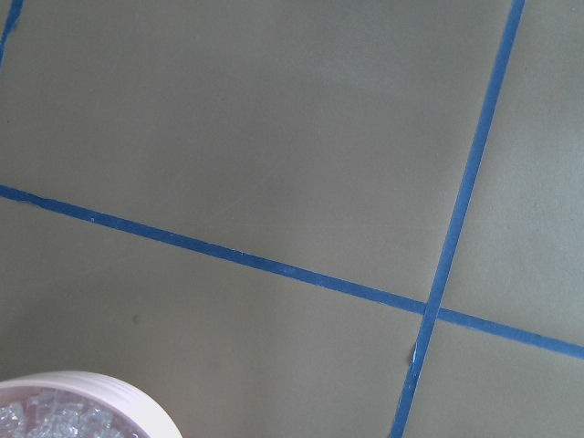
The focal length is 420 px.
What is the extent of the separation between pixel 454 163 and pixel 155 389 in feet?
1.017

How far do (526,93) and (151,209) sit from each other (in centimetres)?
32.5

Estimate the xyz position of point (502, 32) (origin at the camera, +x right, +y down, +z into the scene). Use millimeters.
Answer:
(172, -153, 347)

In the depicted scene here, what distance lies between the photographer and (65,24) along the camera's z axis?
35.4 centimetres

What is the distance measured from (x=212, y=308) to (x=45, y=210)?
163mm

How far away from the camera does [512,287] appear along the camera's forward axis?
0.346 meters

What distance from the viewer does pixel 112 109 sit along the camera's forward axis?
35.2 cm

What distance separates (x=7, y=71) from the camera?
0.354 m

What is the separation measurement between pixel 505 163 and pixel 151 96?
0.298 meters

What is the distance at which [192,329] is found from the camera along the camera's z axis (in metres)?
0.350

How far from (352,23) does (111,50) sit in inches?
7.96

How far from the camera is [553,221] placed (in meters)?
0.345

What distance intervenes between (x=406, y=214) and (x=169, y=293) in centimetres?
20.7

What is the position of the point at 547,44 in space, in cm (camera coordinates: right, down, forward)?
(21.0, -14.3, 34.6)

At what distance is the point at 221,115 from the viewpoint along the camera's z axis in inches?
13.81

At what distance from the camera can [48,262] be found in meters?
0.352

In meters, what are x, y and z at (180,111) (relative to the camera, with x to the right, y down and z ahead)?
(-0.094, -0.088, 0.351)

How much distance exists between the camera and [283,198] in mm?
349
